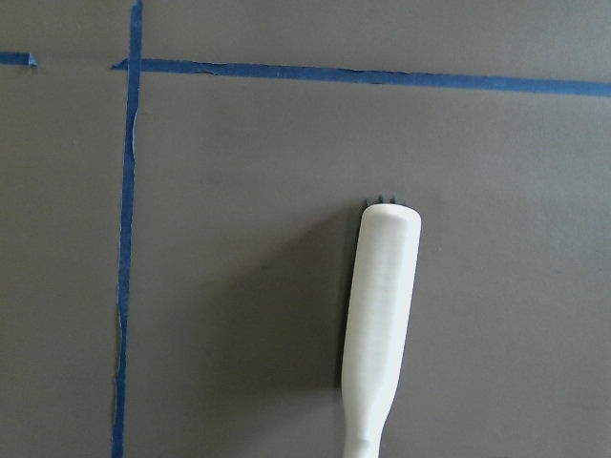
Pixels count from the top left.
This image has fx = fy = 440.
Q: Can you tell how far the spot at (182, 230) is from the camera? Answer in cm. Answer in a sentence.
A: The distance between the lens and the spot at (182, 230) is 35.6 centimetres.
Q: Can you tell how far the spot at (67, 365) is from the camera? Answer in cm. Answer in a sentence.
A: The distance between the lens and the spot at (67, 365) is 37.2 centimetres.
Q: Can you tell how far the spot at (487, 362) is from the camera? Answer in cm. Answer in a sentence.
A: The distance between the lens and the spot at (487, 362) is 34.6 centimetres.
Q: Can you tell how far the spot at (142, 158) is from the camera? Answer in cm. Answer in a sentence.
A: The distance between the lens and the spot at (142, 158) is 35.3 centimetres.
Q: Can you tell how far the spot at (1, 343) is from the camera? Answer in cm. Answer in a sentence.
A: The distance between the lens and the spot at (1, 343) is 37.5 centimetres.
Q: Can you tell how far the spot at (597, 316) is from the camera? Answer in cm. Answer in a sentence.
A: The distance between the lens and the spot at (597, 316) is 33.8 centimetres.
